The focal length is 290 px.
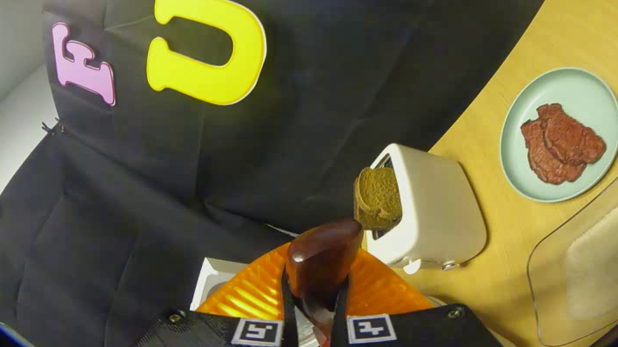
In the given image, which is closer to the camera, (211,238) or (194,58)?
(194,58)

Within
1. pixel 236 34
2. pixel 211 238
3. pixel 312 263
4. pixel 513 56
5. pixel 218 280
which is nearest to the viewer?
pixel 312 263

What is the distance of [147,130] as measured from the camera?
0.732 metres

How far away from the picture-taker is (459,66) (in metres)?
0.475

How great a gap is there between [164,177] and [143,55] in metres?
0.457

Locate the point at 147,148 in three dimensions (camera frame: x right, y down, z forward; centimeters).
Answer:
(-51.1, -6.9, 78.1)

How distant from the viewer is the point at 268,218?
928 mm

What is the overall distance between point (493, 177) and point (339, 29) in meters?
0.426

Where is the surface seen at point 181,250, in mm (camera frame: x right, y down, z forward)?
(-479, 357, 964)

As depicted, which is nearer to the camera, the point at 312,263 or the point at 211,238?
the point at 312,263

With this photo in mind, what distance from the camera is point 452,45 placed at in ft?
1.454

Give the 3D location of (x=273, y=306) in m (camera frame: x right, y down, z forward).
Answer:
(-0.013, 0.056, 0.092)

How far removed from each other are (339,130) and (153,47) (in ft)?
1.703

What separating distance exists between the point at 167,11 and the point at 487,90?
0.727m

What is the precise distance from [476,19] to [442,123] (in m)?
0.284

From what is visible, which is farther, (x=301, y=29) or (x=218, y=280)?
(x=301, y=29)

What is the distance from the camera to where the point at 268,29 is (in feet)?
1.599

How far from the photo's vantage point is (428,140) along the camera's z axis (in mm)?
631

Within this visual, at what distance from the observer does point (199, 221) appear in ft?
2.854

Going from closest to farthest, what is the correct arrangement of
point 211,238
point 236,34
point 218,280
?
1. point 218,280
2. point 236,34
3. point 211,238

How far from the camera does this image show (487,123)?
454 millimetres

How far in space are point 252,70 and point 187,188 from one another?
0.522 metres

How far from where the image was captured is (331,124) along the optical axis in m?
0.639
